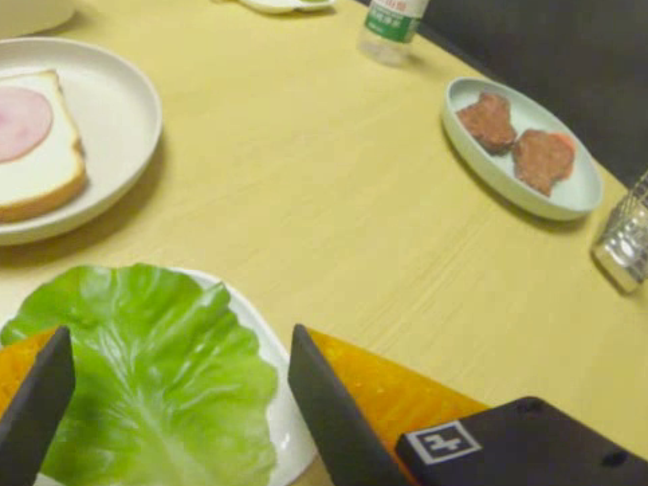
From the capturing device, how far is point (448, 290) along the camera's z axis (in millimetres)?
301

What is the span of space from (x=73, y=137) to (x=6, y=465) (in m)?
0.231

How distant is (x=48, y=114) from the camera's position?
0.232 metres

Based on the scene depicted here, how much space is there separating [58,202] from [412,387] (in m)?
0.210

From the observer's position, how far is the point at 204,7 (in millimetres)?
457

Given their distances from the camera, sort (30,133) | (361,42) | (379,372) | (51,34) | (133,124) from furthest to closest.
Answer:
(361,42), (51,34), (133,124), (30,133), (379,372)

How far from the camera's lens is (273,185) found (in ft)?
1.029

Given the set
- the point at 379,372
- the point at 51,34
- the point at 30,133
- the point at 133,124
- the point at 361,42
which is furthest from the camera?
the point at 361,42

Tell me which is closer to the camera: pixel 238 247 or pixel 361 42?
pixel 238 247

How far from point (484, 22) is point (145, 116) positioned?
22.86 inches

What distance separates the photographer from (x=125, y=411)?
0.147 m

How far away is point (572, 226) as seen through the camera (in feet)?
1.251

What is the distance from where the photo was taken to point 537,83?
594mm

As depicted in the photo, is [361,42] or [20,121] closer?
[20,121]

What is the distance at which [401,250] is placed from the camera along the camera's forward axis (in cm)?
31.2

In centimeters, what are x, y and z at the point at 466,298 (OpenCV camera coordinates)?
(10.2, 4.7, 30.1)

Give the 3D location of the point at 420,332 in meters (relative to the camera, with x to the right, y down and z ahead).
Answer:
(0.064, 0.066, 0.275)

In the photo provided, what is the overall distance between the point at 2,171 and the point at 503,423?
0.266m

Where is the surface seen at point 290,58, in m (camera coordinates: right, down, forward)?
(-0.027, -0.221, 0.427)

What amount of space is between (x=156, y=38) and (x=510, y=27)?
52.5 cm

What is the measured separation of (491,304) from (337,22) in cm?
45.0

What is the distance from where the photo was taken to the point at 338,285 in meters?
0.280

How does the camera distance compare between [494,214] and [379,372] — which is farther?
[494,214]
